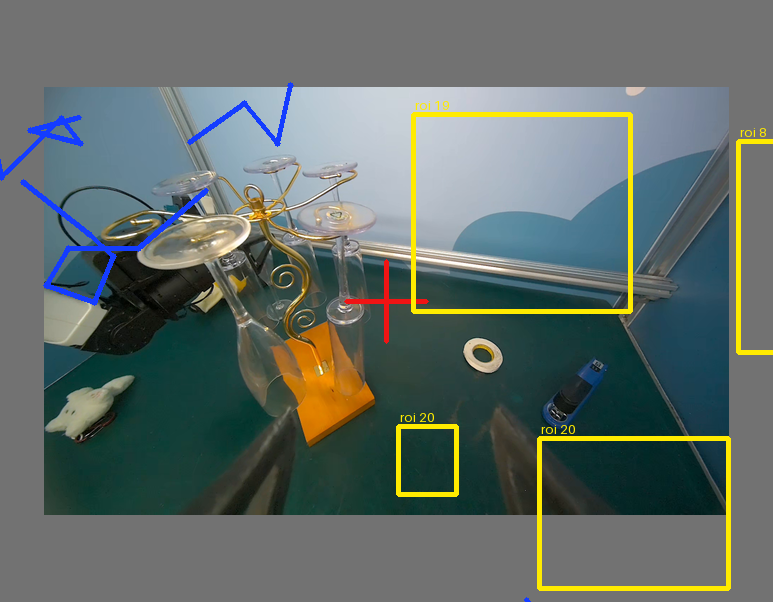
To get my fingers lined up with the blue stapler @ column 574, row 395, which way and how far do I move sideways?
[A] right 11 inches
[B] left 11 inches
[A] right 11 inches
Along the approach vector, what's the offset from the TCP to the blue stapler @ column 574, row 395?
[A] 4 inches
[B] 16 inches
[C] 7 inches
[C] 7 inches
